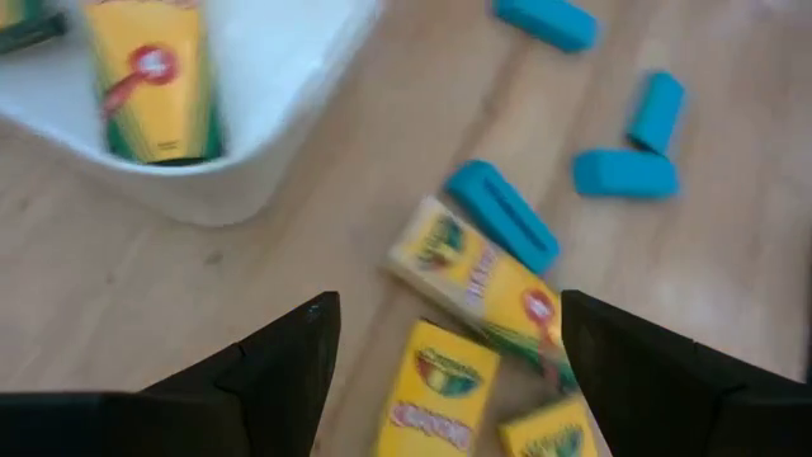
### How distant is the yellow box at pixel <435, 405> from the gripper fingertips? A rough figure will do.
roughly 2 inches

